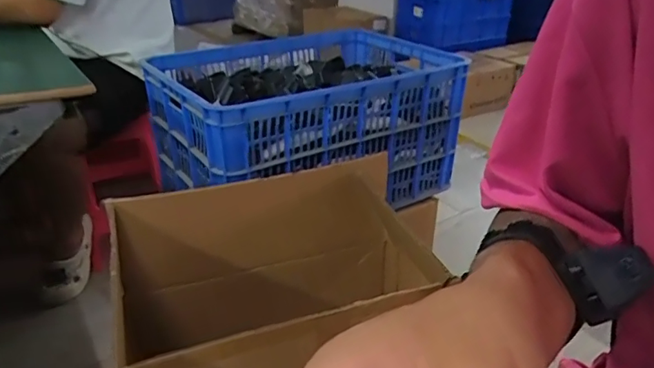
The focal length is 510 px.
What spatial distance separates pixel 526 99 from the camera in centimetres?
34.0

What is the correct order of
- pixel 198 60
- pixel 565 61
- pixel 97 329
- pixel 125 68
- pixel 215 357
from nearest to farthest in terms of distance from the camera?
pixel 565 61
pixel 215 357
pixel 198 60
pixel 97 329
pixel 125 68

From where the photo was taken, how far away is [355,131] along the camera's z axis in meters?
0.940

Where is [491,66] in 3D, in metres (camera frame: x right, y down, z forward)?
(0.888, -0.631, 2.754)

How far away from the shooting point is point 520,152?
34.6 cm

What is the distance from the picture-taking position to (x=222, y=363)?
53.1cm

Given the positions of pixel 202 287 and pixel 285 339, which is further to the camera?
pixel 202 287

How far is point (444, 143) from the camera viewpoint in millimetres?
1085

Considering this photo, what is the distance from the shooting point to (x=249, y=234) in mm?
862

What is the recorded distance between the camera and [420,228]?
1.064 m

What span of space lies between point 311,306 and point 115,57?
91.7 cm

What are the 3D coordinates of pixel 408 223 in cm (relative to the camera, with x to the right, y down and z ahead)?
(16.7, 8.0, 104.3)

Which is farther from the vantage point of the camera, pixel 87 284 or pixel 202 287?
pixel 87 284

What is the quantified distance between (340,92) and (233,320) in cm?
45.2

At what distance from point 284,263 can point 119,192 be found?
4.149 ft

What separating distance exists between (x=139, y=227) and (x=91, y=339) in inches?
27.50

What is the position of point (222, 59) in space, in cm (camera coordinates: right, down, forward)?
(-23.0, -27.4, 112.8)

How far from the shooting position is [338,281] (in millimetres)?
960

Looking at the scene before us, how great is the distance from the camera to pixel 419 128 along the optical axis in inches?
40.33

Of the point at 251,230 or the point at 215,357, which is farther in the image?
the point at 251,230

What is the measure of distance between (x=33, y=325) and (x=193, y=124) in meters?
0.872

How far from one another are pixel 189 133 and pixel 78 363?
739 mm

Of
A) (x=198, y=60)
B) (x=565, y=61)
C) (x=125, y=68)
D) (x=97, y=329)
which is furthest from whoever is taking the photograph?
(x=125, y=68)
